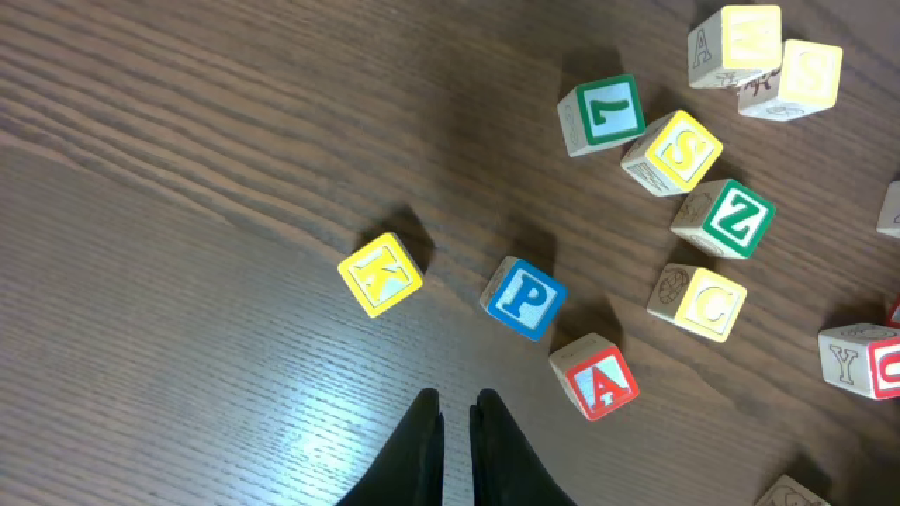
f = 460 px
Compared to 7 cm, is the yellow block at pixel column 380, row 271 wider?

No

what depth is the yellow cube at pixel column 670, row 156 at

22.1 cm

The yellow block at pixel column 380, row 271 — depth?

21.4 cm

